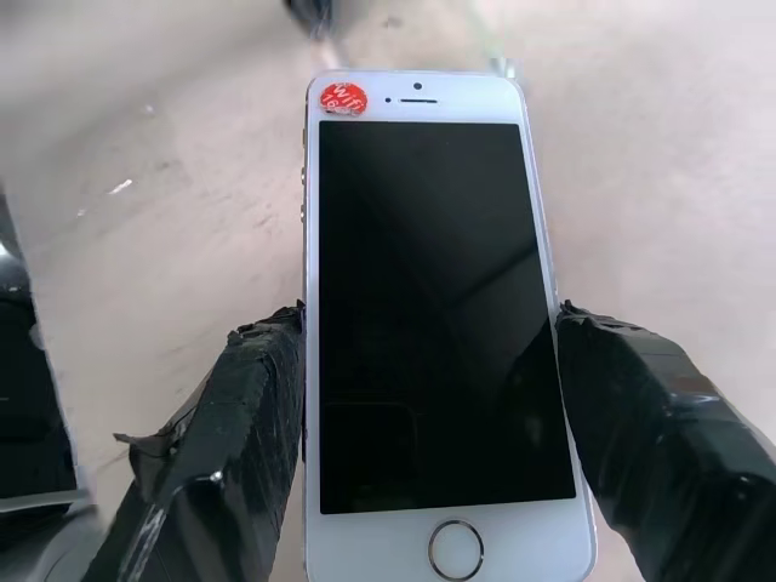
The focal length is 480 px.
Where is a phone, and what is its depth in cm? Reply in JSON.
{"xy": [429, 304], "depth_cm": 9.8}
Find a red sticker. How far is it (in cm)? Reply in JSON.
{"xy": [343, 97], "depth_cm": 11.4}
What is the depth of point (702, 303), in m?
0.15
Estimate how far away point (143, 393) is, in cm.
15.1
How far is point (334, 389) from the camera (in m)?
0.09
